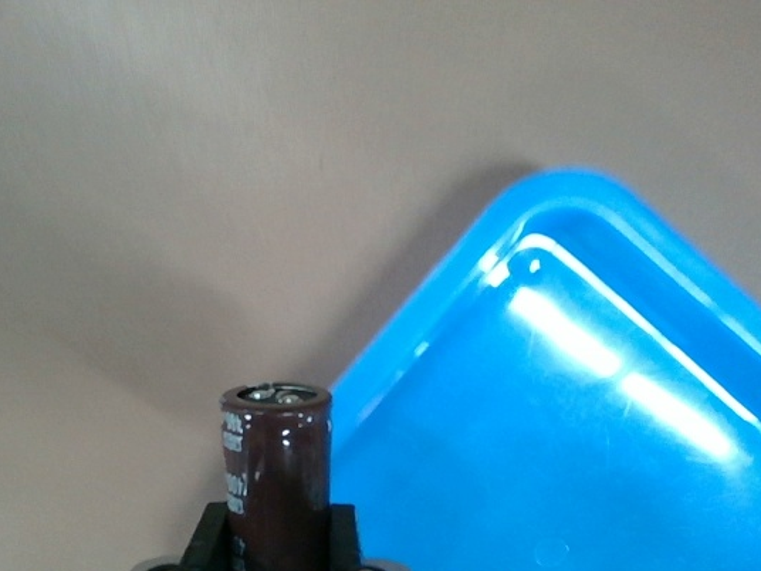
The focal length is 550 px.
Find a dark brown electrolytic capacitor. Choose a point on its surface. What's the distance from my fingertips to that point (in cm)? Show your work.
Where the fingertips would meet: pixel (279, 555), depth ≈ 16.4 cm
Dark brown electrolytic capacitor: pixel (276, 490), depth ≈ 14.1 cm
Ahead = object depth - fingertip depth = 14.1 - 16.4 = -2.3 cm
Right of the fingertips ≈ 0.1 cm
Down from the fingertips ≈ -2.6 cm
Distance = √(ahead² + right² + down²) = √((-2.3)² + 0.1² + (-2.6)²) = 3.5 cm
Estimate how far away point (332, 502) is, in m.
0.261
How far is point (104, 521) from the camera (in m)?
0.276
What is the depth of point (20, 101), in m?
0.237
